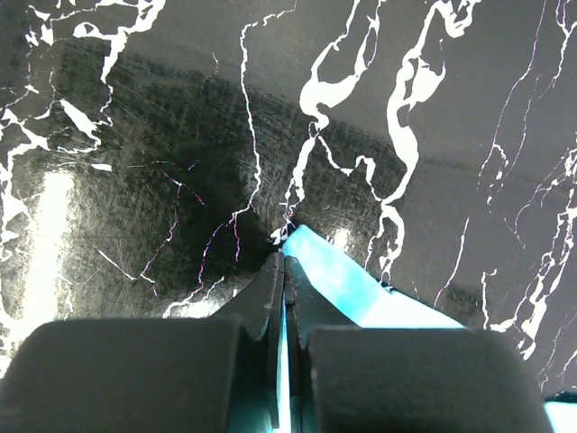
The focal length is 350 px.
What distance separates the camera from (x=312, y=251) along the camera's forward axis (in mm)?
156

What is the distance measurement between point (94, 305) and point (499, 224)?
0.201m

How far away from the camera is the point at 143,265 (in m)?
0.134

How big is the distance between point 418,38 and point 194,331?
0.154 meters

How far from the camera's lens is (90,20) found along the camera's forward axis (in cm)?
10.8

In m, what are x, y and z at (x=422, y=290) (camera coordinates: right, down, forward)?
(0.071, 0.037, 0.187)

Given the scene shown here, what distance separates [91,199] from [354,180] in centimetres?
10.3

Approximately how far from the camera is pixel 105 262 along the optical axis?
0.423ft

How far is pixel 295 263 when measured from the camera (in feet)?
0.448

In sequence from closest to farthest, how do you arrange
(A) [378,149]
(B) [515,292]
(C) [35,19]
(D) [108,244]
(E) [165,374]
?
1. (E) [165,374]
2. (C) [35,19]
3. (D) [108,244]
4. (A) [378,149]
5. (B) [515,292]

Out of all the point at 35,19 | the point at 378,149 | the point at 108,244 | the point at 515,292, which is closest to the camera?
the point at 35,19

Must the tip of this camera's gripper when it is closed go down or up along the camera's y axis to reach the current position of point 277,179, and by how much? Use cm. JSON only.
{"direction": "up", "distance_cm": 3.6}

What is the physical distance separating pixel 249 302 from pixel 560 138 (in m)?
0.198

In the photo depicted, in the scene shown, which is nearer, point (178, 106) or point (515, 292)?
point (178, 106)

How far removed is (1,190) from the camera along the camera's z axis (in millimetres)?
112

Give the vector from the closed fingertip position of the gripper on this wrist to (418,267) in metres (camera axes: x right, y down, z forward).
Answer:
(0.068, 0.005, 0.032)

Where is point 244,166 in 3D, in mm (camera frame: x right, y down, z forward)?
(-17, -21, 136)

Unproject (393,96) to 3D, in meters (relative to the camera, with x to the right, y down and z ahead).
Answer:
(0.044, -0.052, 0.150)

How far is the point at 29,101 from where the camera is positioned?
0.108 m

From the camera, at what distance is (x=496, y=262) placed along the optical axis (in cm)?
20.0

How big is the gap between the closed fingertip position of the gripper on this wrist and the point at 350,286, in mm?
37

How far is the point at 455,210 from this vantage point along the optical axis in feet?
0.587

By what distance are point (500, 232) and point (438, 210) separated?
49mm

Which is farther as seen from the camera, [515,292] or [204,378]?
[515,292]

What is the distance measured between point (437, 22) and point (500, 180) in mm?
88

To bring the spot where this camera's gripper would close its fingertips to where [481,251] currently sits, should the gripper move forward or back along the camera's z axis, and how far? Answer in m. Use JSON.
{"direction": "forward", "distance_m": 0.044}

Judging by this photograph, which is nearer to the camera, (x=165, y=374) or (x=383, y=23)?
(x=165, y=374)
